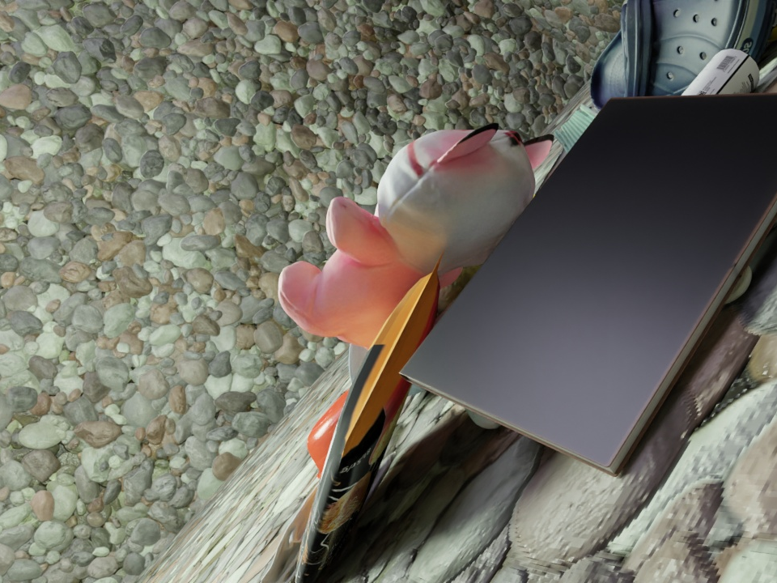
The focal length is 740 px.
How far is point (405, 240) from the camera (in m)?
0.488
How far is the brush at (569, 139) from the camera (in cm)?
40.3
